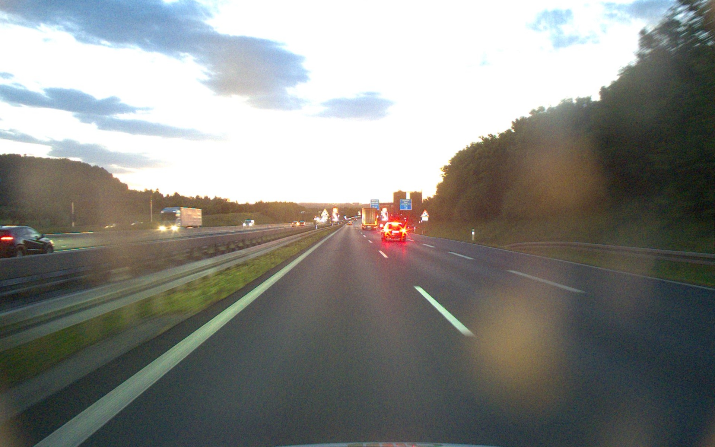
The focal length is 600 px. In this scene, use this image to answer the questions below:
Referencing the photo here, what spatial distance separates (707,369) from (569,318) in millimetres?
3340

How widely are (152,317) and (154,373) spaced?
13.0 feet

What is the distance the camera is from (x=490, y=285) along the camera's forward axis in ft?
47.6

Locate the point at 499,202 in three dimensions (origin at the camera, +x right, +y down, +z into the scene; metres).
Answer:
(14.75, -1.81, 64.95)

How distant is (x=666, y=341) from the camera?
795cm

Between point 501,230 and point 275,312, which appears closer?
point 275,312

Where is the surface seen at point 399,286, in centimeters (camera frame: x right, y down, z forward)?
(87, 152, 1448)

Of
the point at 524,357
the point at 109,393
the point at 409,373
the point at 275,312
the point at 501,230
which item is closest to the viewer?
the point at 109,393

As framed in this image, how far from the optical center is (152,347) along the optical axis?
7226 mm

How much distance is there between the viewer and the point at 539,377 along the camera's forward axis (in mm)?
6069

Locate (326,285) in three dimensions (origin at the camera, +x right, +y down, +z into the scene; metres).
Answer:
(-0.90, 1.50, 14.41)

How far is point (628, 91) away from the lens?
3550cm

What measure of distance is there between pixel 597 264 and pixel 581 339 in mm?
16123

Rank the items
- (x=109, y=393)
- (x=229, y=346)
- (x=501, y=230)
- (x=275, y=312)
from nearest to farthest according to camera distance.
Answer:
(x=109, y=393)
(x=229, y=346)
(x=275, y=312)
(x=501, y=230)

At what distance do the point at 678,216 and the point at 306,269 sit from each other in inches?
724

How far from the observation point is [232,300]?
1193 centimetres

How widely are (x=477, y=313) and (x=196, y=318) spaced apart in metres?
4.61

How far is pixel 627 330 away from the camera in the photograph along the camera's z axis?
865 cm

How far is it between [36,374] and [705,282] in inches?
622

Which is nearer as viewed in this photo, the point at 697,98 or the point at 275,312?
the point at 275,312

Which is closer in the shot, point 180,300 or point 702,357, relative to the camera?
point 702,357

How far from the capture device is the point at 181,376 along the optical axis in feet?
19.5

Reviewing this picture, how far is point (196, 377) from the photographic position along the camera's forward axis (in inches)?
233
